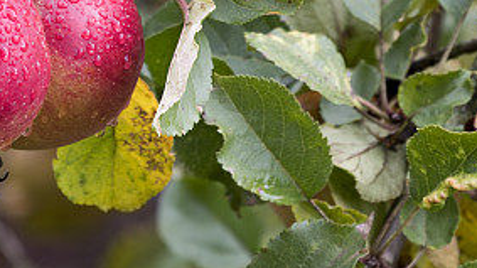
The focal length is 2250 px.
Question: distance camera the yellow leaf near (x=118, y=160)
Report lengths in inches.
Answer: Approx. 30.1 inches

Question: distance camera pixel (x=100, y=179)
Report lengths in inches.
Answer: Approx. 30.1 inches

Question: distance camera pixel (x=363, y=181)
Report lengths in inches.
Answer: Approx. 30.1 inches

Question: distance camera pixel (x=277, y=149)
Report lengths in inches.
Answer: Approx. 29.3 inches

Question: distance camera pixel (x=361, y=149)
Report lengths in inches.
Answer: Approx. 30.5 inches

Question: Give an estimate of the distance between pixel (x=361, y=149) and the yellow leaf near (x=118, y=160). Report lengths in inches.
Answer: Approx. 3.3 inches

